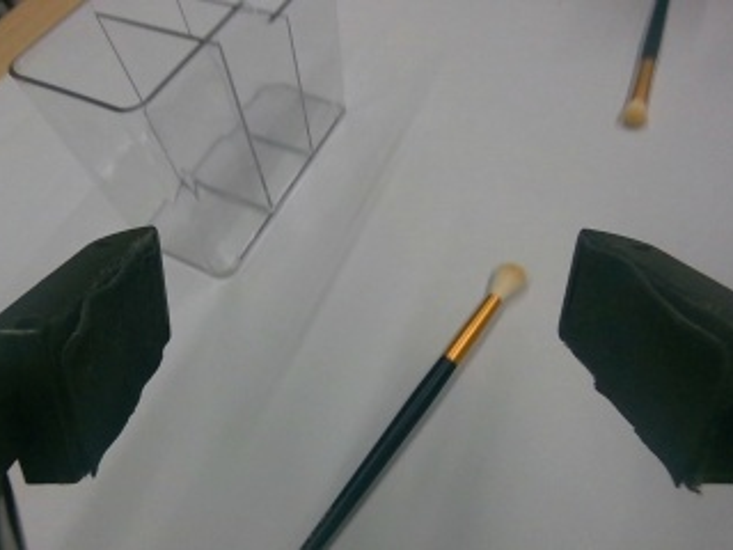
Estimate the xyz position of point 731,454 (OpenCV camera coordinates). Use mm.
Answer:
(51, 25, 72)

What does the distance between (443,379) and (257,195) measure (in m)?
0.116

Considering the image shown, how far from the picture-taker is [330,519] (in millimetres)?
176

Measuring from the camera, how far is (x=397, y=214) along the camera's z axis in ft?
0.813

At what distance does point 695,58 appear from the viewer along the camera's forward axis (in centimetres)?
29.2

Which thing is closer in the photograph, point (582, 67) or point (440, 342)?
point (440, 342)

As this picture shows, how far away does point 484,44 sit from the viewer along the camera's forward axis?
311mm

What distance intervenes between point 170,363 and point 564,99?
248 millimetres

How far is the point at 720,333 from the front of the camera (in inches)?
2.72

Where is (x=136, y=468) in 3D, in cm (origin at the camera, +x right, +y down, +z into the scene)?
(-9.2, 7.7, 19.1)

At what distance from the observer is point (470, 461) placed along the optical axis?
0.187 meters

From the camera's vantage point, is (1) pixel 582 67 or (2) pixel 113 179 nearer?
(2) pixel 113 179

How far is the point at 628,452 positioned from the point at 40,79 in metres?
0.252

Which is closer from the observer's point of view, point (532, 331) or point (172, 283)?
point (532, 331)

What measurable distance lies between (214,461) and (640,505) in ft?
0.509

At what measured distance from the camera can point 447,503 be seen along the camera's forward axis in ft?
0.592

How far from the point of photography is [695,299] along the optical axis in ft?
0.244
